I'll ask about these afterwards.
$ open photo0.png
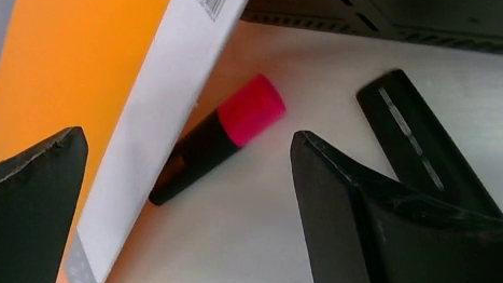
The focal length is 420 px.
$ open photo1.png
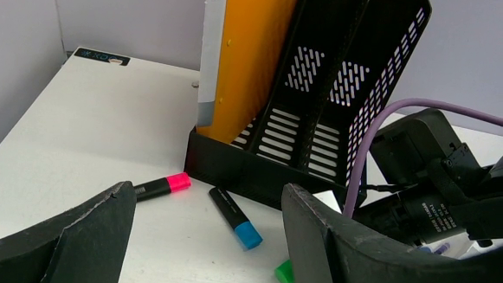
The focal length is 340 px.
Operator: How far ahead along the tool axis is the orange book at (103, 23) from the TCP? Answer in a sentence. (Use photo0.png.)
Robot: The fingertips would draw level with the orange book at (103, 23) after a forward move of 7.1 cm.
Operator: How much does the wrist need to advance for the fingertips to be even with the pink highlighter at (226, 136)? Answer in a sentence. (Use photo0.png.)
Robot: Counting only the direction the gripper points, the pink highlighter at (226, 136) is ahead of the jaw tips by 4.6 cm.
